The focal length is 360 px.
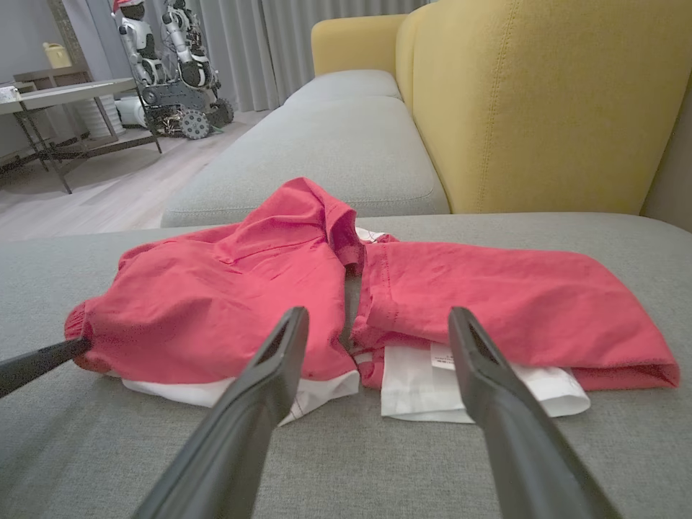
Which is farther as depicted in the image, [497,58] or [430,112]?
[430,112]

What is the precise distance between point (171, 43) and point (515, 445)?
125.77 inches

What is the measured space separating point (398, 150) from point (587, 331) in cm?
66.2

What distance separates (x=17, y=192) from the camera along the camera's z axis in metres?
2.047

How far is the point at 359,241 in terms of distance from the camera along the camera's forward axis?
0.318 m

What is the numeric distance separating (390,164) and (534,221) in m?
0.361

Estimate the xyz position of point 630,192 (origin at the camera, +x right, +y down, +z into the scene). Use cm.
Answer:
(46.0, -11.0, 54.4)

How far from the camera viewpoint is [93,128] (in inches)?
118.50

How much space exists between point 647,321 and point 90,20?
4230 millimetres

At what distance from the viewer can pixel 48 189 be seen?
2.021 meters

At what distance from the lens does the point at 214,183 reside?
730 millimetres

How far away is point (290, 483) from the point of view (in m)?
0.194

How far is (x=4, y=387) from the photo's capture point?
0.711 feet

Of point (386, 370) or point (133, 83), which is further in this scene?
point (133, 83)

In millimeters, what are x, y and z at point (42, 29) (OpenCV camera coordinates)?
(-2191, -1668, 2744)

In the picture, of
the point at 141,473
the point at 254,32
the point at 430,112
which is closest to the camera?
the point at 141,473

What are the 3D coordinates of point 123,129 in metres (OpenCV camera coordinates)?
(-1.885, -1.102, 3.232)

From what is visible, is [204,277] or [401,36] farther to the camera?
[401,36]

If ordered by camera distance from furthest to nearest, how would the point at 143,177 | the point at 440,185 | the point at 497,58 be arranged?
the point at 143,177 > the point at 440,185 > the point at 497,58

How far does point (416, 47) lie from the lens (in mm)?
1318

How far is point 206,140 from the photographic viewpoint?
2.713 meters

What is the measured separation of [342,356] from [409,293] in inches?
3.44

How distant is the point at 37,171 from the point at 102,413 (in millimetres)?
2871
